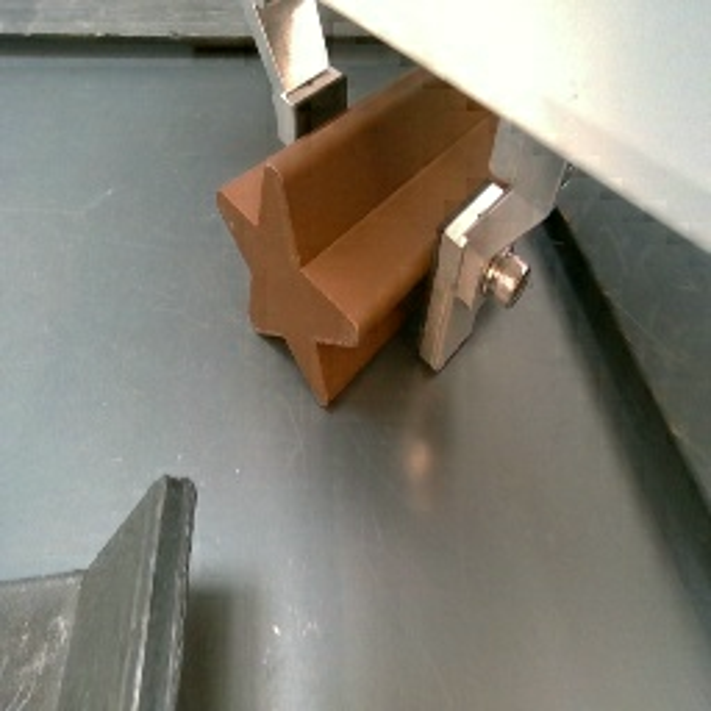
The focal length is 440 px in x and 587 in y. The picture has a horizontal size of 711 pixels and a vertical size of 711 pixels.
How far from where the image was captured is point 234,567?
105 millimetres

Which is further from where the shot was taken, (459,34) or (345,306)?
(345,306)

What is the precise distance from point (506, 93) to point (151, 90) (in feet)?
0.650

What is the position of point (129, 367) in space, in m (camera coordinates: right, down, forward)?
(-0.066, 0.002, 0.132)

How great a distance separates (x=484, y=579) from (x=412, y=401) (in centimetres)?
4.2

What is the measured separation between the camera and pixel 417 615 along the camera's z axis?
10.2 centimetres

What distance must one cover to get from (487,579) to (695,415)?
0.212ft

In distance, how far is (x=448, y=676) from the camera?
96mm

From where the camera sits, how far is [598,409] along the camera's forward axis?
132 mm

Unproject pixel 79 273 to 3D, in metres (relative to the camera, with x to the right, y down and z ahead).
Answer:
(-0.093, -0.022, 0.150)

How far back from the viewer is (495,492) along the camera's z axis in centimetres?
11.8

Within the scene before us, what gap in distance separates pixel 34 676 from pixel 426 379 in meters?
0.109

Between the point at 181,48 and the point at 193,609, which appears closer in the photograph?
the point at 193,609

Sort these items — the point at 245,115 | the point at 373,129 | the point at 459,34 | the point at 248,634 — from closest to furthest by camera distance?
the point at 459,34
the point at 248,634
the point at 373,129
the point at 245,115

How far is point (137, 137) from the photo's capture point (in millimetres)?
192

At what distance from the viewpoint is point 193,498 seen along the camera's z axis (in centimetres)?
7.7

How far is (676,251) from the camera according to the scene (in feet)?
0.422

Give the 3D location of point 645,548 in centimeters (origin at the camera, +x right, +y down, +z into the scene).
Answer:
(7.8, 3.7, 11.2)

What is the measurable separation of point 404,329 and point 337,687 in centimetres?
8.2

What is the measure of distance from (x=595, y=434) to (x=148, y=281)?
149mm

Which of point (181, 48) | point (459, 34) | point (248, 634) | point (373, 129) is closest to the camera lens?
point (459, 34)

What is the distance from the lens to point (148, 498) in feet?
0.251

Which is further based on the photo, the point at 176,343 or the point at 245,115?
the point at 245,115
